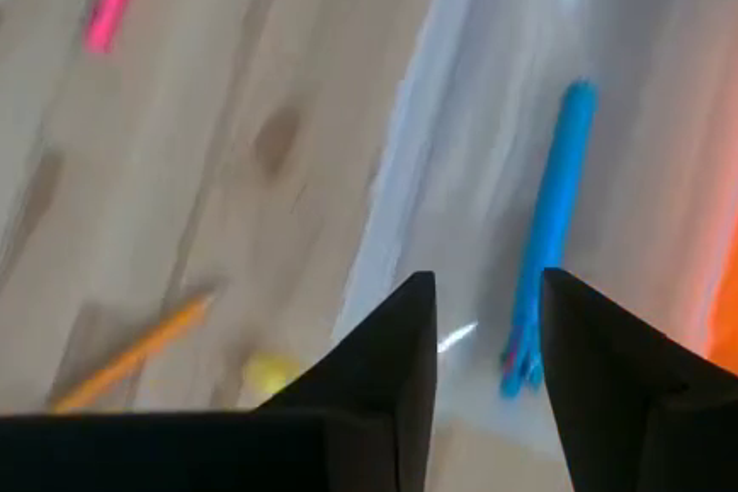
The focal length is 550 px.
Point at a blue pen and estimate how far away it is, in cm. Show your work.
Position in the image: (548, 230)
Edges: (516, 396), (579, 82)
Size in pixels = √((579 - 516)² + (396 - 82)²) = 320 px
Real size ≈ 13.6 cm
Distance = focal length · real size / size in pixels = 550 · 13.6 / 320 = 23.4 cm
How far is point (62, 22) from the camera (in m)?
0.267
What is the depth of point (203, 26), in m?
0.261
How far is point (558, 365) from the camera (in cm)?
8.7
